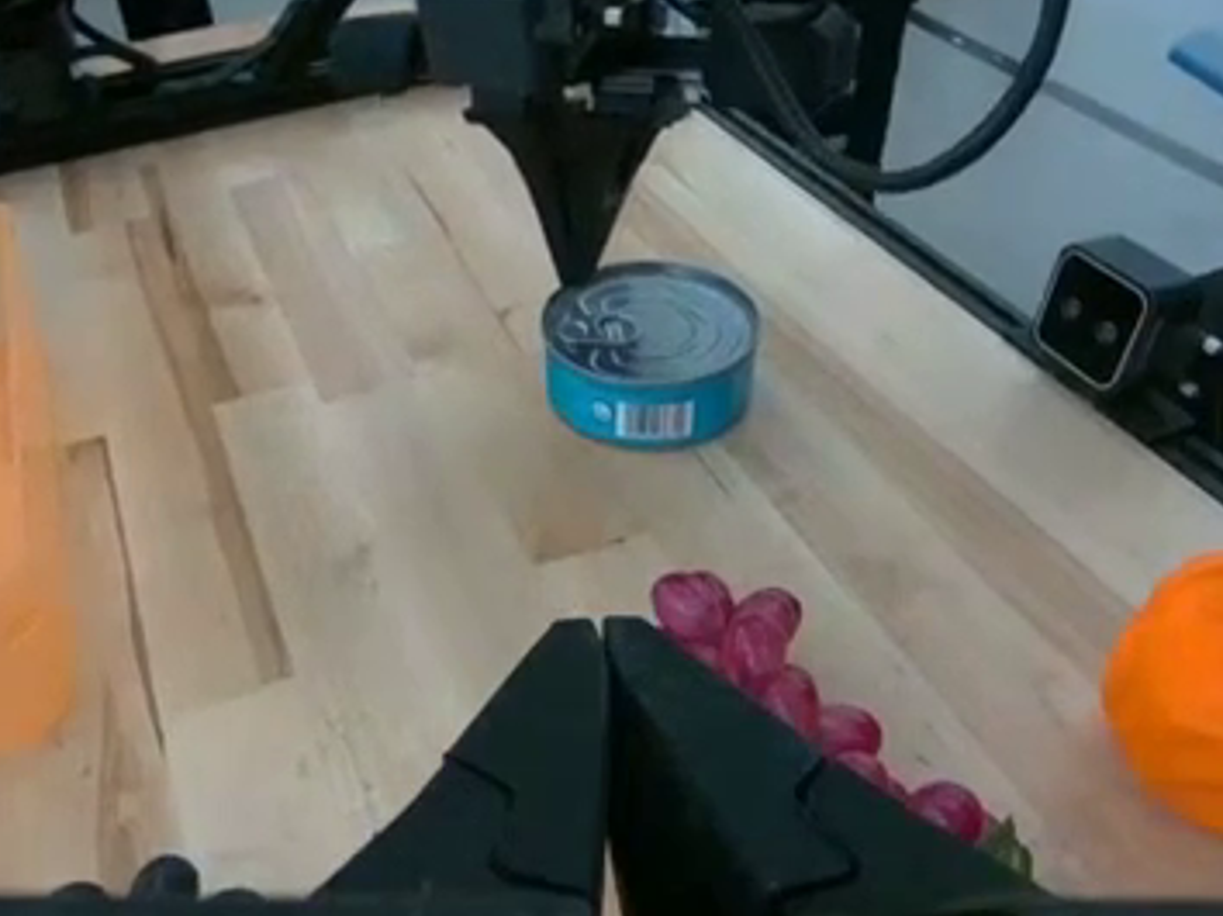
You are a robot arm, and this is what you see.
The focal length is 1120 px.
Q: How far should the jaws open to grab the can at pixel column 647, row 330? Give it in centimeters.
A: Best guess: 7.8 centimetres.
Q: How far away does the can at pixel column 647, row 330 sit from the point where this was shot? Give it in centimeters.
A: It's 43.7 centimetres away.
